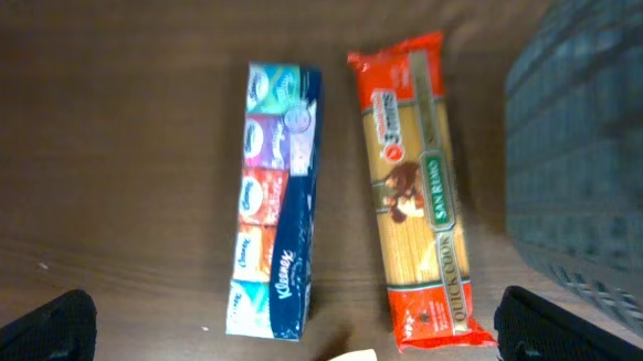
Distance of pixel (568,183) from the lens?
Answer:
about 0.206 m
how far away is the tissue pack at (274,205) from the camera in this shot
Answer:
about 0.345 m
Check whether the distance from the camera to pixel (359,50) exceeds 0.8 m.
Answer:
nope
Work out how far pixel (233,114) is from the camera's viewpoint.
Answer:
about 0.424 m
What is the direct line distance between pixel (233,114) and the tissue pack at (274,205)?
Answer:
about 0.142 m
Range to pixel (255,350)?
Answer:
about 0.390 m
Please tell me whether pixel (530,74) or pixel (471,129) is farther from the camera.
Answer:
pixel (471,129)
